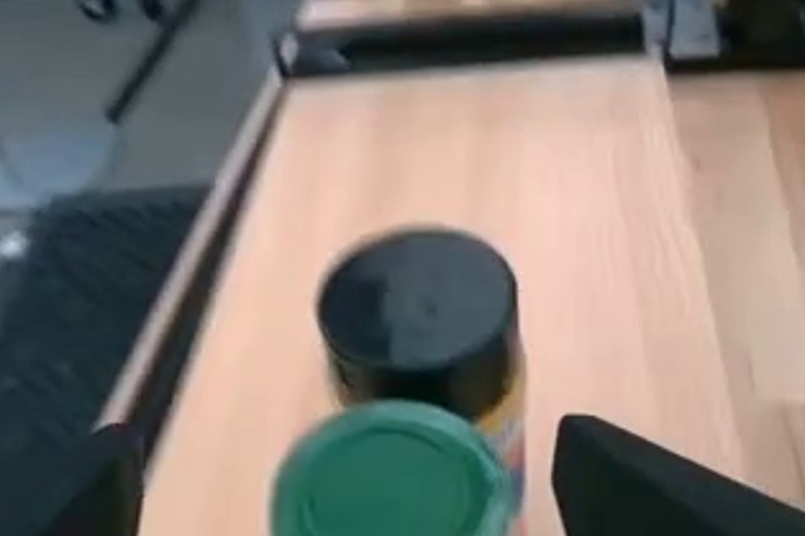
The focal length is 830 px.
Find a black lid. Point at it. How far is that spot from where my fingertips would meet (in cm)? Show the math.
Where the fingertips would meet: pixel (360, 457), depth ≈ 11.0 cm
Black lid: pixel (419, 316), depth ≈ 18.1 cm
Forward = object depth − fingertip depth = 18.1 − 11.0 = 7.1 cm
Right of the fingertips ≈ 1.9 cm
Down from the fingertips ≈ -1.8 cm
Total distance = √(forward² + right² + down²) = √(7.1² + 1.9² + (-1.8)²) = 7.6 cm
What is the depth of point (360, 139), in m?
0.427
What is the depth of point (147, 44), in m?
2.536
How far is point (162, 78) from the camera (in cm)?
237.4
